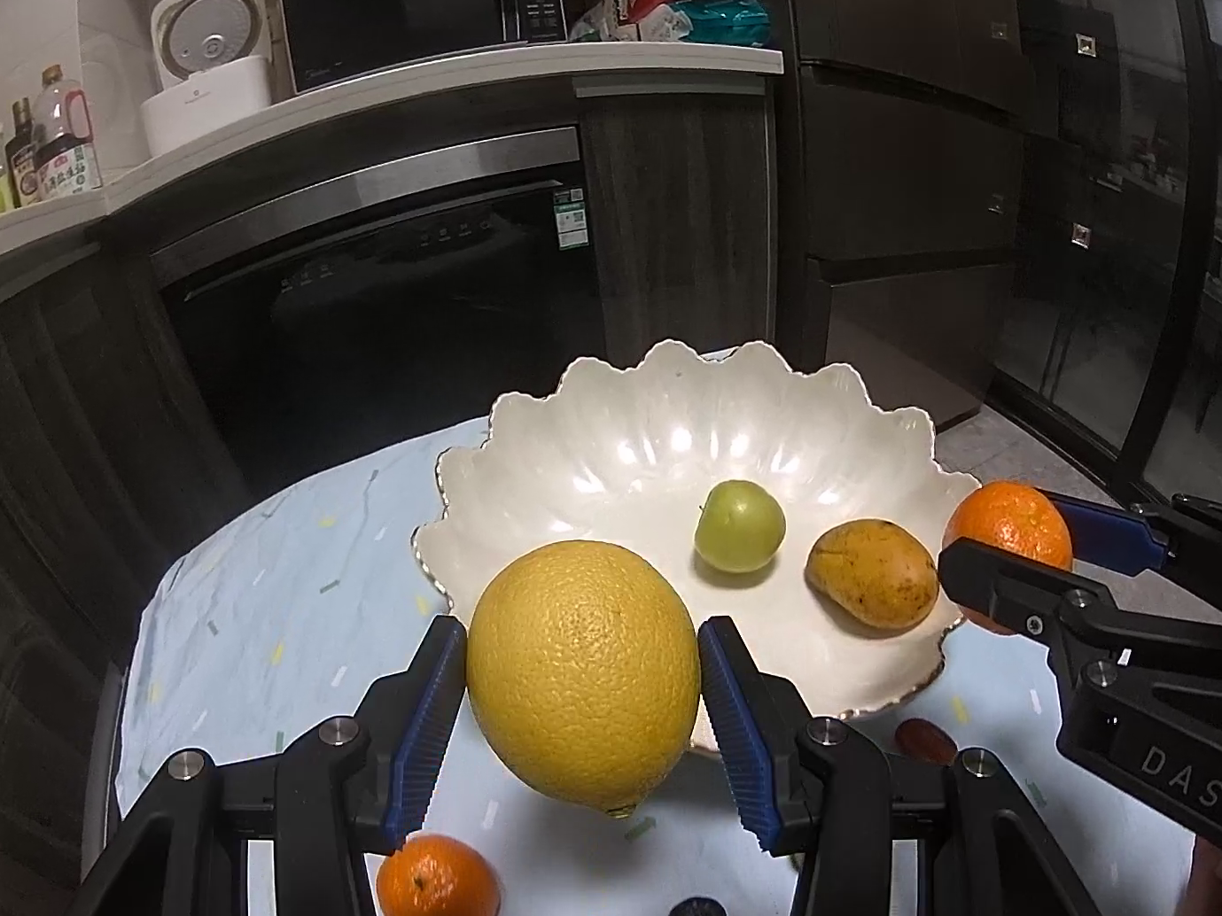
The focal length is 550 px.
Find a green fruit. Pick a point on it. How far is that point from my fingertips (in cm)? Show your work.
Where the fingertips would meet: at (580, 629), depth ≈ 13.1 cm
Green fruit: at (739, 527), depth ≈ 25.9 cm
Ahead = object depth − fingertip depth = 25.9 − 13.1 = 12.8 cm
Right of the fingertips ≈ 7.8 cm
Down from the fingertips ≈ -1.5 cm
Distance = √(ahead² + right² + down²) = √(12.8² + 7.8² + (-1.5)²) = 15.1 cm
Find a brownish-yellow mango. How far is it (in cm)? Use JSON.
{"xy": [872, 574], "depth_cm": 22.2}
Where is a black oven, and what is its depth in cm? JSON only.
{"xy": [376, 313], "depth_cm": 66.1}
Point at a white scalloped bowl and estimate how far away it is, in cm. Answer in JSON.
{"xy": [642, 454], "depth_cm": 36.3}
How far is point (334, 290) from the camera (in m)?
0.621
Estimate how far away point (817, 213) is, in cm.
71.7
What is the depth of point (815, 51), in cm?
54.9
